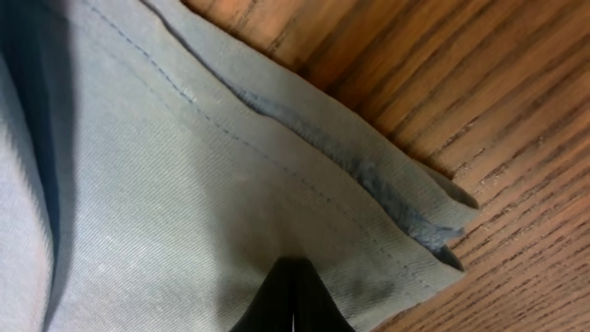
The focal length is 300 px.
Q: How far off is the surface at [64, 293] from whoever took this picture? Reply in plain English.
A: The surface at [64, 293] sits about 115 millimeters away.
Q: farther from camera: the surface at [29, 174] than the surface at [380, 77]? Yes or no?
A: yes
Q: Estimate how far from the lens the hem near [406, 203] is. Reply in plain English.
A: The depth is 79 millimeters.
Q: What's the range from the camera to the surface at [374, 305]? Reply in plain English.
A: 92 millimeters from the camera.
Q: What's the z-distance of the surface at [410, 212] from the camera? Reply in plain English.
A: The depth is 80 millimeters.
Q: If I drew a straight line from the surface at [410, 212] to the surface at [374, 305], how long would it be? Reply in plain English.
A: My estimate is 34 millimeters.
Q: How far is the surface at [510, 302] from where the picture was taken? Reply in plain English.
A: 90 millimeters.
